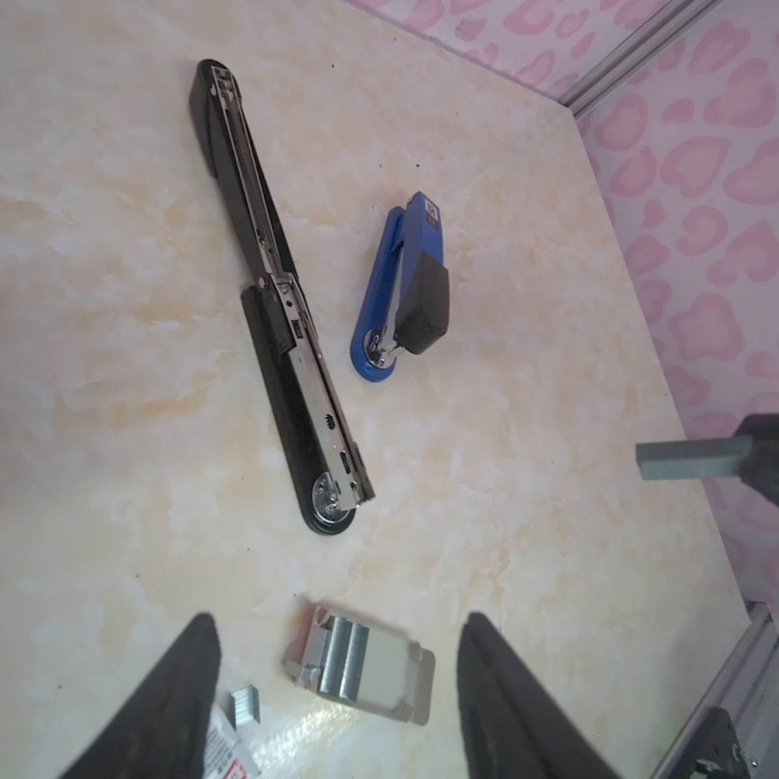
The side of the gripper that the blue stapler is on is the right.
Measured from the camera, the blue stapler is 11.0 in away.
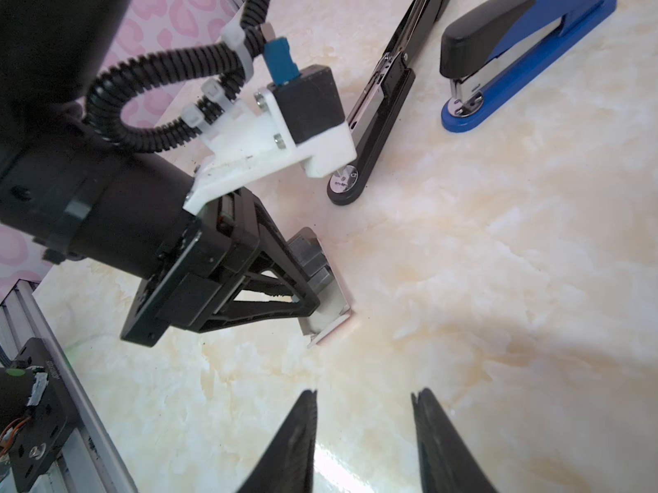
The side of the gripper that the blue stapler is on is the right.
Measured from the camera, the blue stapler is 7.5 in away.
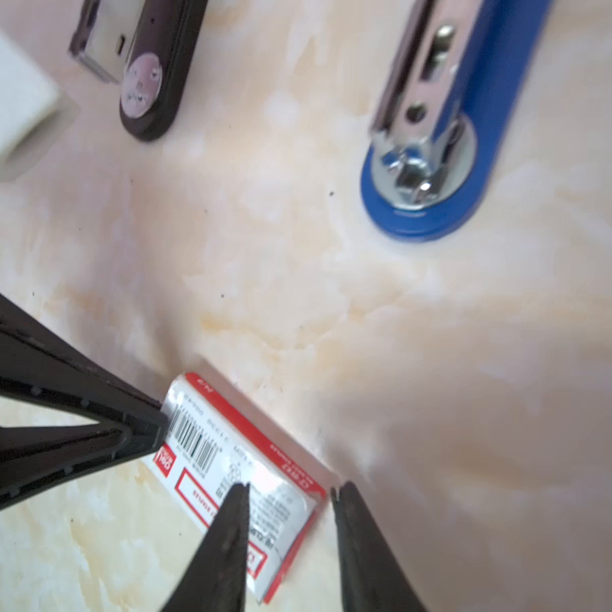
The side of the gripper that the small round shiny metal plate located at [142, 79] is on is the left.
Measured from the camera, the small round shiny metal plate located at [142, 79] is 6.4 in away.
